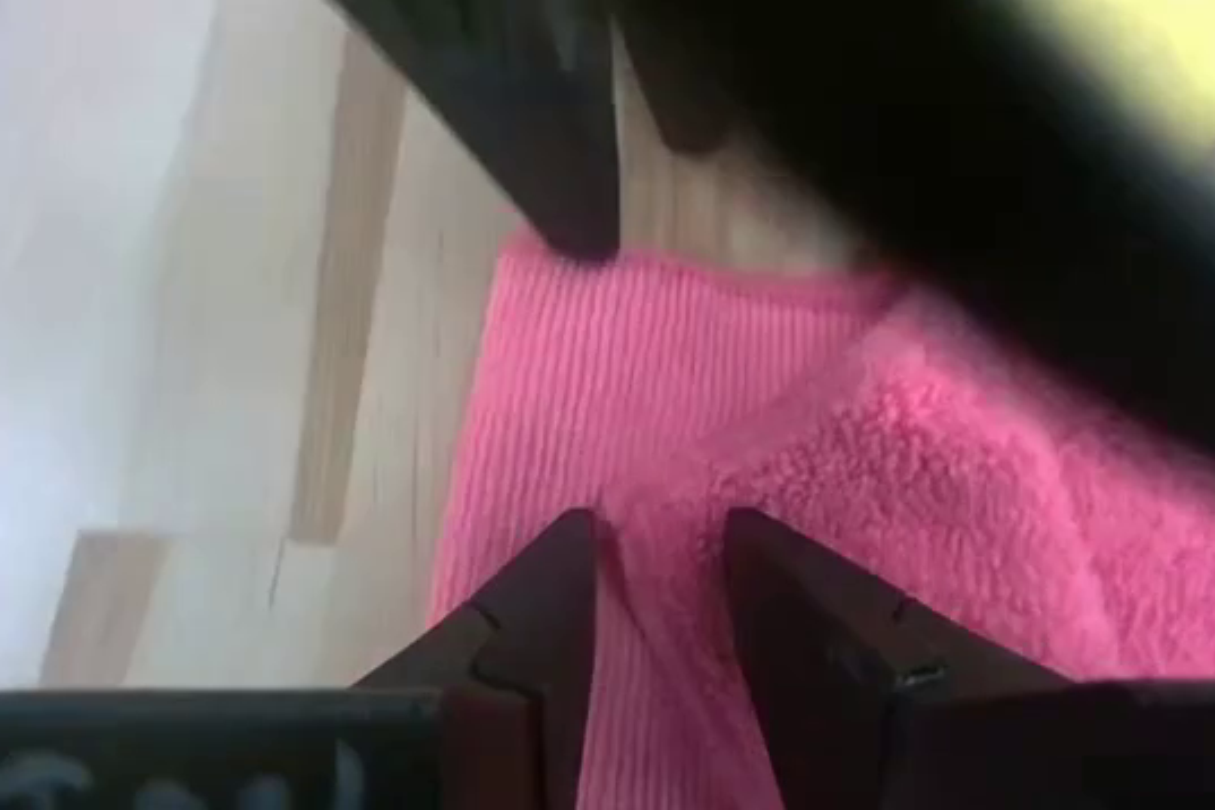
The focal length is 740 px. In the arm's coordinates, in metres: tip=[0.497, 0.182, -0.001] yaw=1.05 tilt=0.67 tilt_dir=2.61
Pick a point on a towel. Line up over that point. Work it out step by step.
Towel: pixel (691, 392)
Where the gripper would land: (658, 533)
Gap right in the picture: about 0.007 m
Gap up in the picture: about 0.025 m
Picture right, in the arm's axes = (cos(yaw), sin(yaw)) = (cos(1.05), sin(1.05)) = (0.498, 0.867)
Picture up, in the arm's axes = (-sin(yaw), cos(yaw)) = (-0.867, 0.498)
Move = gap right * picture right + gap up * picture up = 0.007 * (0.498, 0.867) + 0.025 * (-0.867, 0.498) = (-0.018, 0.019) m
New position = tip + move = (0.497, 0.182) + (-0.018, 0.019) = (0.479, 0.201) m
Length of the move = sqrt((-0.018)^2 + 0.019^2) = 0.026 m
Already lined up (within 0.02 m)? 0.026 >= 0.02, so no
